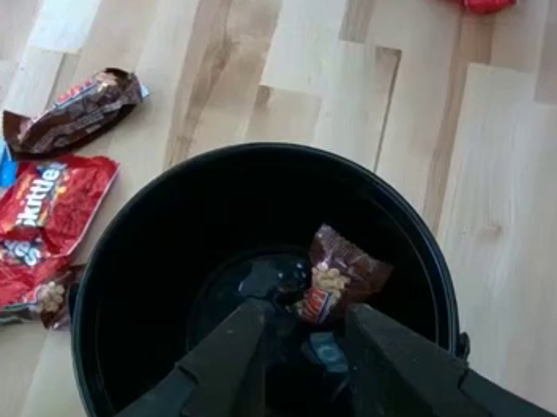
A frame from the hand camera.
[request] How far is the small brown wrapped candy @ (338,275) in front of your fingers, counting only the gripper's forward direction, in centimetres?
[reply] 12.5 cm
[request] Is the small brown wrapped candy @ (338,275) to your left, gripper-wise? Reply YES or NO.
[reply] NO
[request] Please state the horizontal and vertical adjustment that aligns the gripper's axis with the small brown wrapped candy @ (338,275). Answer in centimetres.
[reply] right by 2.6 cm, down by 4.5 cm
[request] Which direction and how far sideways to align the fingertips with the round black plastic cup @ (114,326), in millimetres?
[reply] left by 74 mm
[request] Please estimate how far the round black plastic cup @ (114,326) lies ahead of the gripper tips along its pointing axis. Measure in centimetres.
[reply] 9.9 cm
